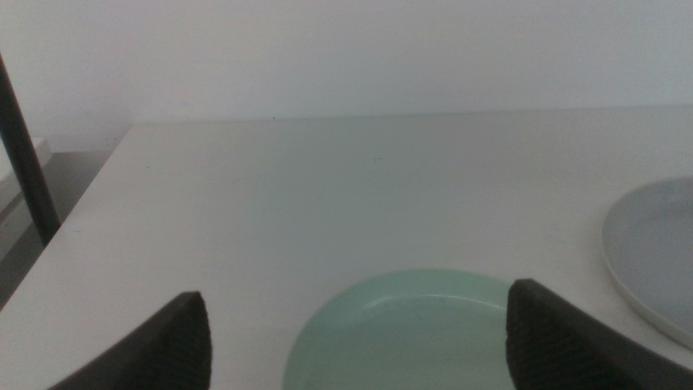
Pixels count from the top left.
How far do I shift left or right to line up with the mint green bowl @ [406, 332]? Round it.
Right 3 centimeters
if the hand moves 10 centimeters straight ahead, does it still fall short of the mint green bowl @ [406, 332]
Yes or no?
Yes
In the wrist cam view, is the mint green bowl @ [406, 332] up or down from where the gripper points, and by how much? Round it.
Down 12 centimeters
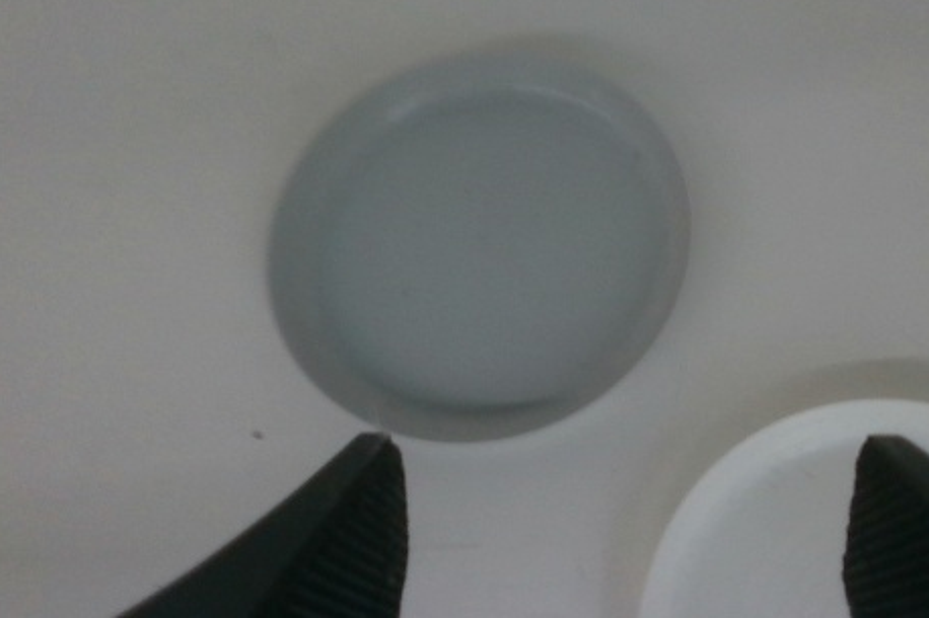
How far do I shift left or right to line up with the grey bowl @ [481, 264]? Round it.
Left 5 centimeters
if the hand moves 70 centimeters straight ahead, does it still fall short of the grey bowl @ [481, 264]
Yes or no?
No
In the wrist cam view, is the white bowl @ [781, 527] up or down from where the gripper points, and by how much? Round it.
Down 16 centimeters
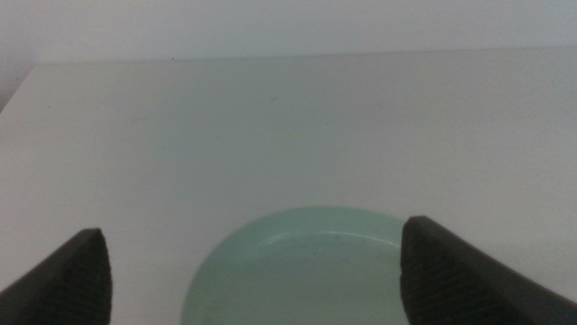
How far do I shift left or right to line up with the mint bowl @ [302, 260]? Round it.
Right 4 centimeters
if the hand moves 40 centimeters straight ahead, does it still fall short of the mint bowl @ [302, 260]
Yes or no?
No
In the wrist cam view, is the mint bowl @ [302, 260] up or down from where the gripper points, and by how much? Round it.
Down 12 centimeters
